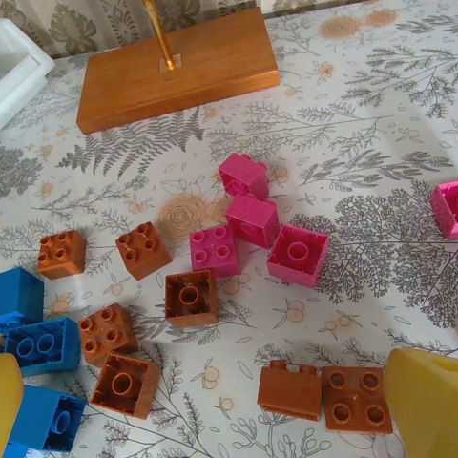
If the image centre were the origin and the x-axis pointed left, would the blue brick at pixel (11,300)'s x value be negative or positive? positive
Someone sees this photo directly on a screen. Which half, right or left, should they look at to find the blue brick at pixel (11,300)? left
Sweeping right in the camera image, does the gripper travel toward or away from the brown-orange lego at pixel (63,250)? away from
